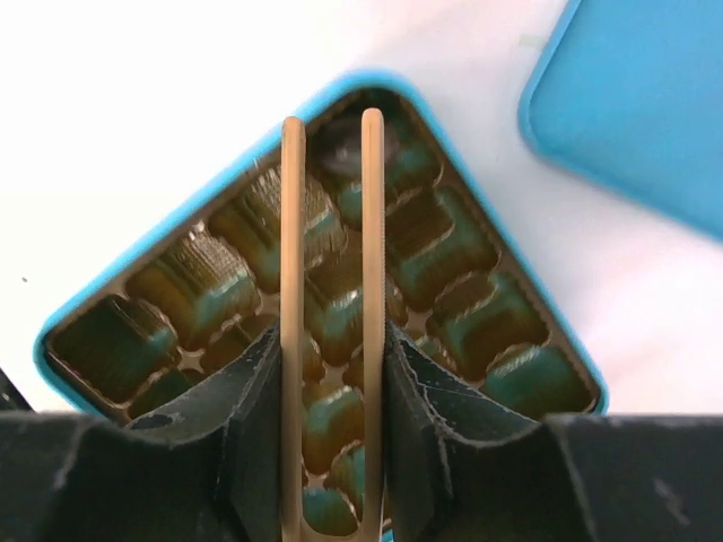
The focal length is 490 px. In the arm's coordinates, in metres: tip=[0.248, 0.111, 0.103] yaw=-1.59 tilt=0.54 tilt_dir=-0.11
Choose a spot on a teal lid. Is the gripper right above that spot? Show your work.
Teal lid: pixel (671, 98)
Where the gripper would land: (327, 260)
Gap right in the picture ~ 0.156 m
Gap up in the picture ~ 0.065 m
Picture right, in the arm's axes = (cos(yaw), sin(yaw)) = (cos(-1.59), sin(-1.59)) = (-0.019, -1.000)
Picture up, in the arm's axes = (-sin(yaw), cos(yaw)) = (1.000, -0.019)
Move = gap right * picture right + gap up * picture up = 0.156 * (-0.019, -1.000) + 0.065 * (1.000, -0.019) = (0.062, -0.157) m
Goal = tip + move = (0.248, 0.111) + (0.062, -0.157) = (0.310, -0.046) m
Distance to move = sqrt(0.062**2 + (-0.157)**2) = 0.169 m
Lined up (within 0.02 m)? 0.169 >= 0.02, so no
